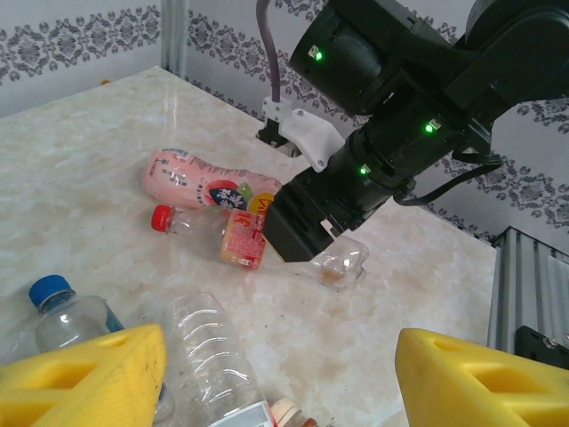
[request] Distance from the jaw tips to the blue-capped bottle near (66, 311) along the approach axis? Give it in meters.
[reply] 0.155 meters
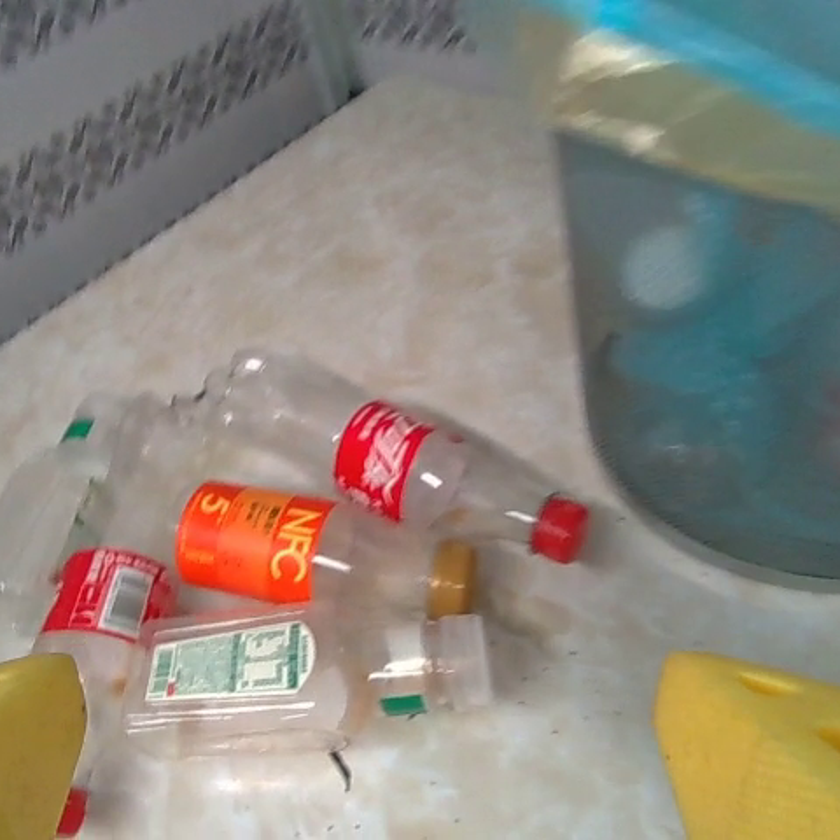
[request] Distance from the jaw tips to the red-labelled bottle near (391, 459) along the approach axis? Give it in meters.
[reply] 0.238 meters
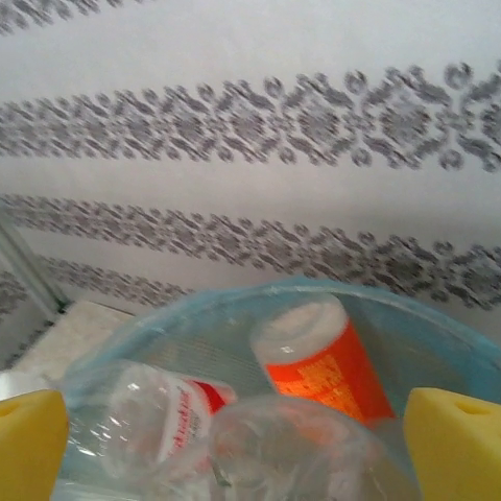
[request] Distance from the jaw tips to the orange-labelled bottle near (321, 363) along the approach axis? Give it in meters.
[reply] 0.103 meters
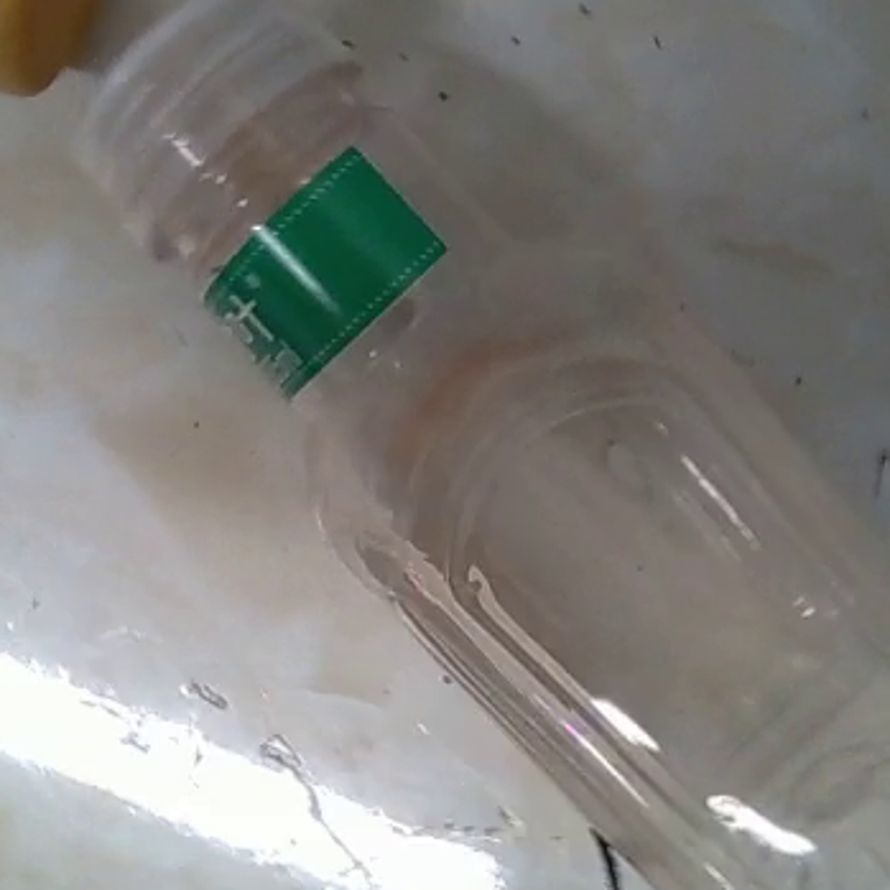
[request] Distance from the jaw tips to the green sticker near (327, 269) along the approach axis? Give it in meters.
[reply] 0.054 meters
